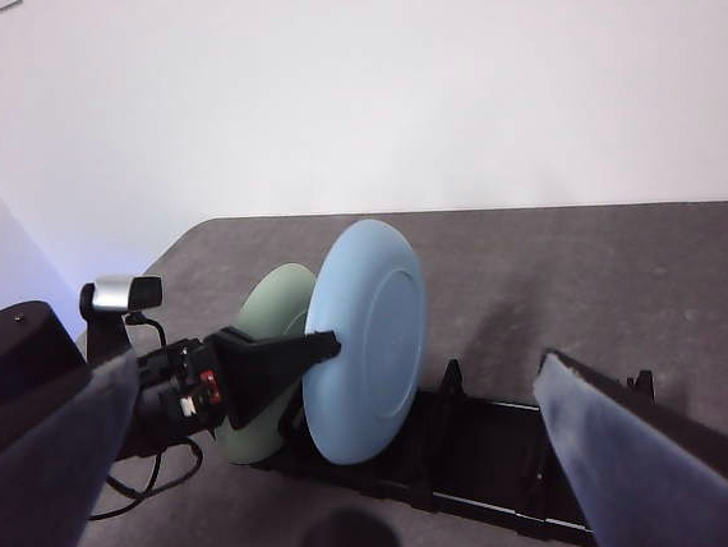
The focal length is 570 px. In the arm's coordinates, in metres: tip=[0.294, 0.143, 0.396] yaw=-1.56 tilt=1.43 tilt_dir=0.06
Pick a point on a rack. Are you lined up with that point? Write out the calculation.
Rack: at (484, 463)
Where the gripper would land if lowered vertically: below the image
Offset right in the image ≈ 0.031 m
Offset up in the image ≈ 0.251 m
Image right, in the arm's axes = (cos(yaw), sin(yaw)) = (cos(-1.56), sin(-1.56)) = (0.011, -1.000)
Image up, in the arm's axes = (-sin(yaw), cos(yaw)) = (1.000, 0.011)
Move = offset right * image right + offset up * image up = 0.031 * (0.011, -1.000) + 0.251 * (1.000, 0.011) = (0.251, -0.028) m
New position = tip + move = (0.294, 0.143) + (0.251, -0.028) = (0.545, 0.115) m
Distance to move = sqrt(0.251^2 + (-0.028)^2) = 0.253 m
Lined up (within 0.02 m)? 0.253 >= 0.02, so no
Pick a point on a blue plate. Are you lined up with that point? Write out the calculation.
Blue plate: at (368, 340)
Where the gripper would land if lowered vertically: below the image
Offset right in the image ≈ -0.031 m
Offset up in the image ≈ 0.233 m
Image right, in the arm's axes = (cos(yaw), sin(yaw)) = (cos(-1.56), sin(-1.56)) = (0.011, -1.000)
Image up, in the arm's axes = (-sin(yaw), cos(yaw)) = (1.000, 0.011)
Move = offset right * image right + offset up * image up = -0.031 * (0.011, -1.000) + 0.233 * (1.000, 0.011) = (0.233, 0.034) m
New position = tip + move = (0.294, 0.143) + (0.233, 0.034) = (0.527, 0.177) m
Distance to move = sqrt(0.233^2 + 0.034^2) = 0.235 m
Lined up (within 0.02 m)? 0.235 >= 0.02, so no
